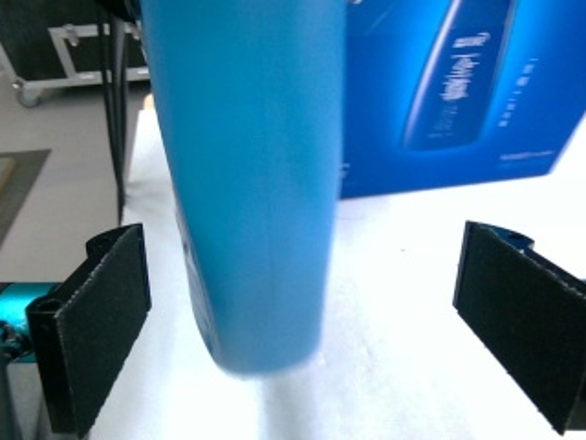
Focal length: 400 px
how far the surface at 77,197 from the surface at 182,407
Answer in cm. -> 132.6 centimetres
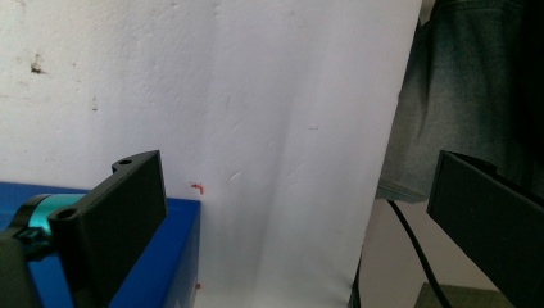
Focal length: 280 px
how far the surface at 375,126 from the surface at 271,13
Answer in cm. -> 11.3 centimetres
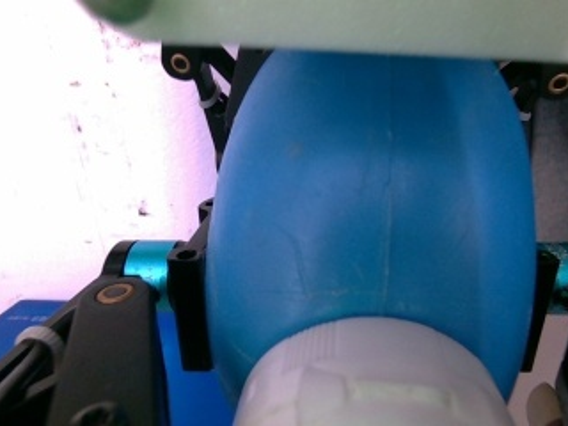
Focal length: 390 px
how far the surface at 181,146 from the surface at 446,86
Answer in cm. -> 25.0 centimetres
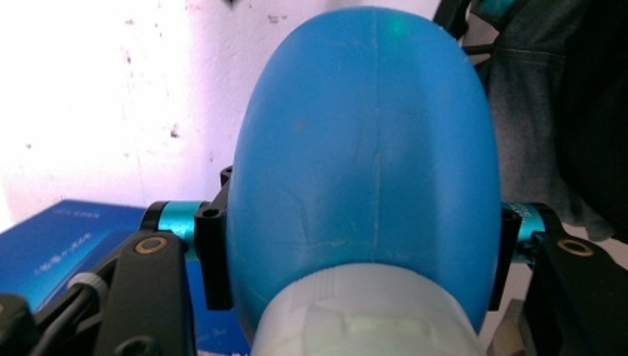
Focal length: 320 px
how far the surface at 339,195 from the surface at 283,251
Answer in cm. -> 1.6 centimetres
